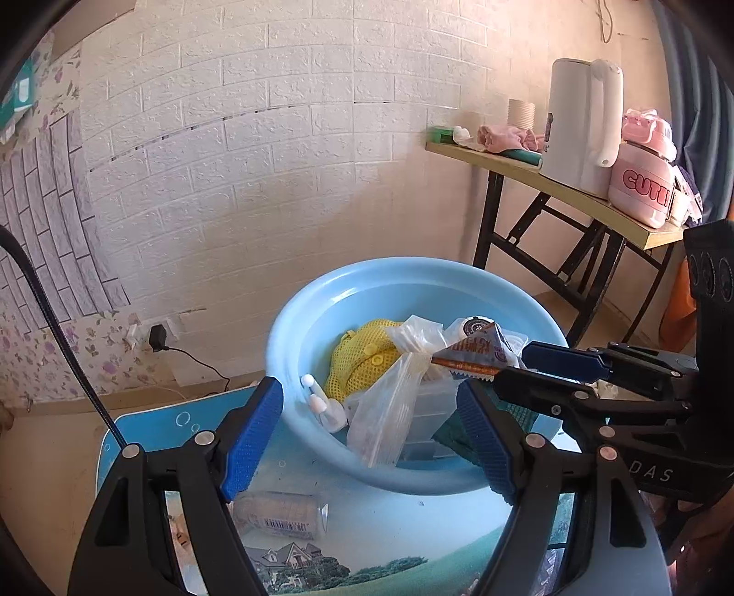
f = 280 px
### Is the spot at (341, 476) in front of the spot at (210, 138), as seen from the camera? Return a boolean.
true

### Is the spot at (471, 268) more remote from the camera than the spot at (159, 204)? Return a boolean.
false

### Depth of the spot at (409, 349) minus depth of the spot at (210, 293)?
-46.3 centimeters

